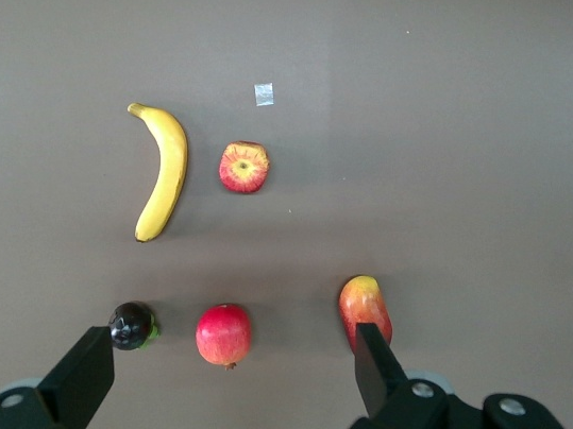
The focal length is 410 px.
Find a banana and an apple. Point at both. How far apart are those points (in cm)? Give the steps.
Banana: at (163, 172), depth ≈ 55.2 cm
Apple: at (243, 167), depth ≈ 52.8 cm
Difference in the image plane ≈ 11.0 cm
Depth difference = 55.2 − 52.8 = 2.4 cm
Distance = √(difference in the image plane² + depth difference²) = √(11.0² + 2.4²) = 11.3 cm
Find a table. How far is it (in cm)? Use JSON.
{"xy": [286, 344], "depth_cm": 61.0}
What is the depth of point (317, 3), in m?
0.564
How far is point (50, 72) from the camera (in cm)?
57.2
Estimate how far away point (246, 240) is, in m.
0.596
